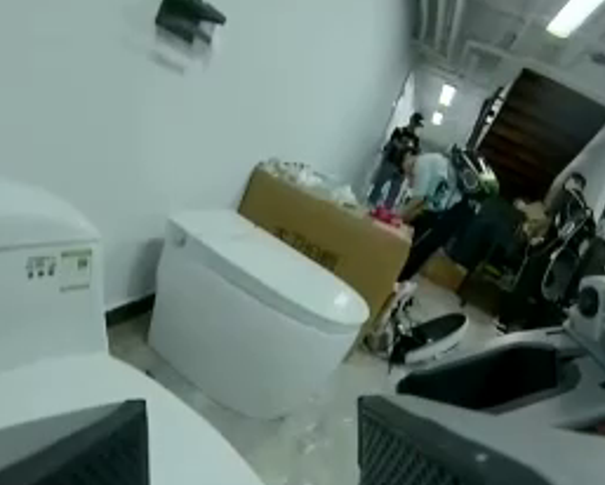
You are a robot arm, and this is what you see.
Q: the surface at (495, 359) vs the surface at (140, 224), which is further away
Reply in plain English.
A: That's the surface at (140, 224).
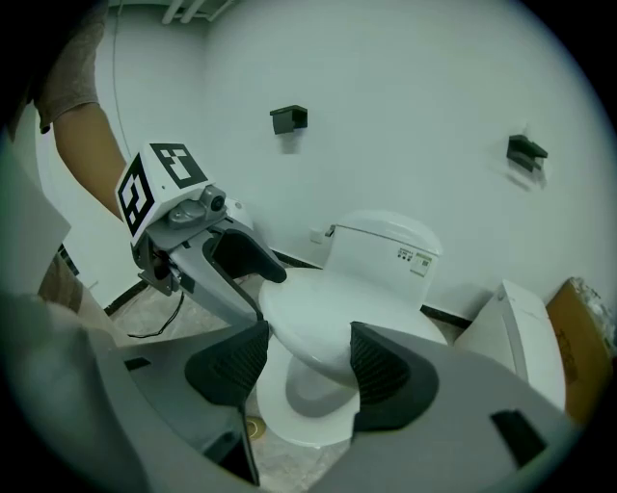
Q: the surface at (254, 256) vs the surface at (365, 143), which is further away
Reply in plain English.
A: That's the surface at (365, 143).
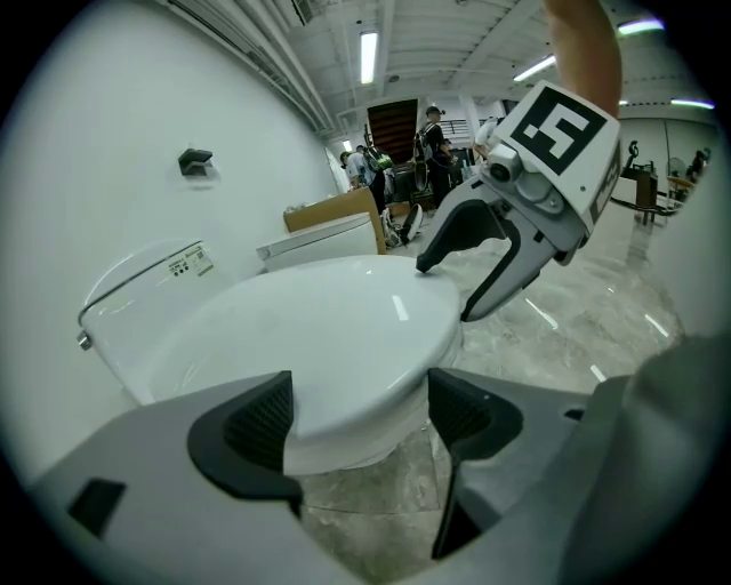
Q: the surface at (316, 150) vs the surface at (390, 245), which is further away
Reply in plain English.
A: That's the surface at (316, 150).
